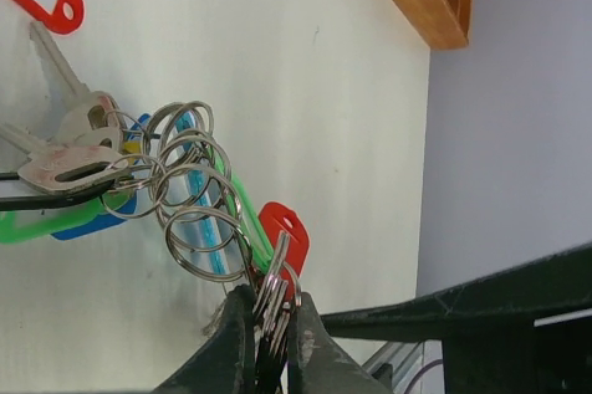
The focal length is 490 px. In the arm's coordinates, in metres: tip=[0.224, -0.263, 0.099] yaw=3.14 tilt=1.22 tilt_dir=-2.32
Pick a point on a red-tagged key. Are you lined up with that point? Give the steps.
Red-tagged key: pixel (282, 218)
Spot straight below the gripper: (74, 276)
Offset right in the image ≈ 0.012 m
Offset up in the image ≈ 0.025 m
Image right, in the arm's axes = (cos(yaw), sin(yaw)) = (cos(3.14), sin(3.14)) = (-1.000, 0.002)
Image up, in the arm's axes = (-sin(yaw), cos(yaw)) = (-0.002, -1.000)
Move = offset right × image right + offset up × image up = 0.012 × (-1.000, 0.002) + 0.025 × (-0.002, -1.000) = (-0.012, -0.025) m
Target = tip + move = (0.224, -0.263) + (-0.012, -0.025) = (0.212, -0.288) m
Distance to move = √((-0.012)² + (-0.025)²) = 0.028 m
Lined up (within 0.02 m)? 0.028 ≥ 0.02, so no
